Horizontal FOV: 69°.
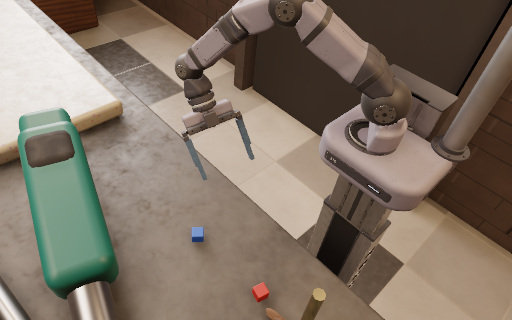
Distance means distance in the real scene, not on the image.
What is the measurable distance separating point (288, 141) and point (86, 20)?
88.74 inches

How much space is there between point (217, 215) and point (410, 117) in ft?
1.982

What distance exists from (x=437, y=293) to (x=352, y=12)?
157.8 centimetres

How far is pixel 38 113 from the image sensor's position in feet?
3.353

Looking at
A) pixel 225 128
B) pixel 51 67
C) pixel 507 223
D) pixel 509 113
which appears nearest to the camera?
pixel 51 67

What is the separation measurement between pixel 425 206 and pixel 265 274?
1.698m

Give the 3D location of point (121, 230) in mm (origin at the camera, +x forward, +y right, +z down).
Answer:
(1057, -383, 201)

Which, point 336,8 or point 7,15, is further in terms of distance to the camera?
point 336,8

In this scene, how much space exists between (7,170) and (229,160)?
143.2cm

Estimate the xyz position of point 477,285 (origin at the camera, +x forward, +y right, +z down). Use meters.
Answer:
(1.990, 1.186, 0.672)

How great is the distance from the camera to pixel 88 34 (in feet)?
11.208

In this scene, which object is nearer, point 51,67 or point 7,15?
point 51,67

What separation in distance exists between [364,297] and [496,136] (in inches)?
42.19

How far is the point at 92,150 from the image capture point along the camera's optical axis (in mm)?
1261

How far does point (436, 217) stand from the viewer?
2.289 metres

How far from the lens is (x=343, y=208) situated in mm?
1272

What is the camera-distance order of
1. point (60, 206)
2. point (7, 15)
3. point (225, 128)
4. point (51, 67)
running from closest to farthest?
point (60, 206) < point (51, 67) < point (7, 15) < point (225, 128)

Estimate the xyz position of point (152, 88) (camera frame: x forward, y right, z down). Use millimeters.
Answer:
(2936, -818, -565)

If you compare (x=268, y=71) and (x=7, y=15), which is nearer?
(x=7, y=15)

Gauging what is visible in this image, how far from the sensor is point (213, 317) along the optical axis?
912mm

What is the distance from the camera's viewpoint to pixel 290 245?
3.522 feet

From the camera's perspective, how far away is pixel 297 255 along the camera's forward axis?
3.454ft

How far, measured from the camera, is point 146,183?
1.183 meters
